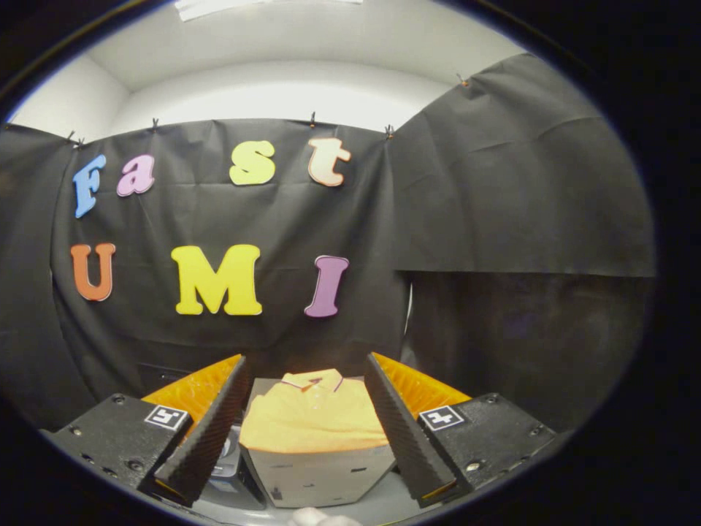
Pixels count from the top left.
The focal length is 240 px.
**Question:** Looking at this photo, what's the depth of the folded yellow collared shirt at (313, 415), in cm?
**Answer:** 40.4cm

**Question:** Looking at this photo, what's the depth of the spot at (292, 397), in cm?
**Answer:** 46.9cm

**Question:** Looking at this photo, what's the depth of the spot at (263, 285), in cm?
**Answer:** 85.3cm

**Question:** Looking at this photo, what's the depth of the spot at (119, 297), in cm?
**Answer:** 62.5cm

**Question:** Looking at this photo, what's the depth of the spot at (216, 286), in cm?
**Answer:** 78.5cm

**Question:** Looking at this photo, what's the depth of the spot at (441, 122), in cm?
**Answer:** 62.5cm

